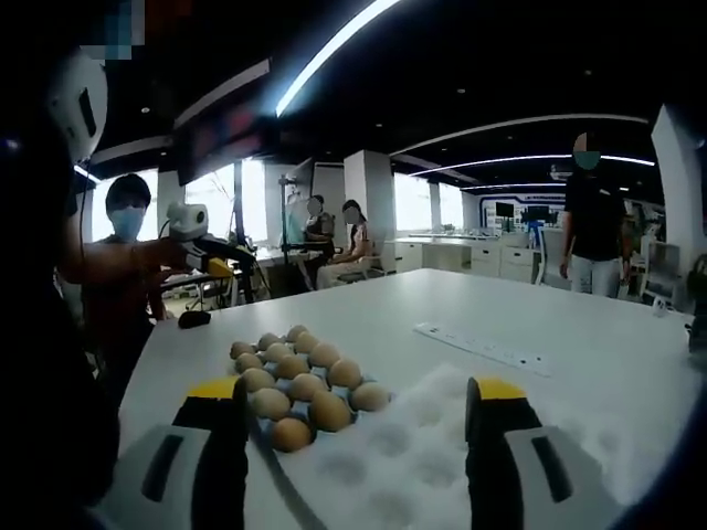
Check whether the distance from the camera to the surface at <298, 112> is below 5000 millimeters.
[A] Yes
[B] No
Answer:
A
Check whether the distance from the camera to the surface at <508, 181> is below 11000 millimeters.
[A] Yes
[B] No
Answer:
A
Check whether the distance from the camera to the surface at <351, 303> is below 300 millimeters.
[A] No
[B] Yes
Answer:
A
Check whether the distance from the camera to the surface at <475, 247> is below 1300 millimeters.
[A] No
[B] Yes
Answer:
A
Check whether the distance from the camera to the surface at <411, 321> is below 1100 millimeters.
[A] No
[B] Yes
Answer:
B
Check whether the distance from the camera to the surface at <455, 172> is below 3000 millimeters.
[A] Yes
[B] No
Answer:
B
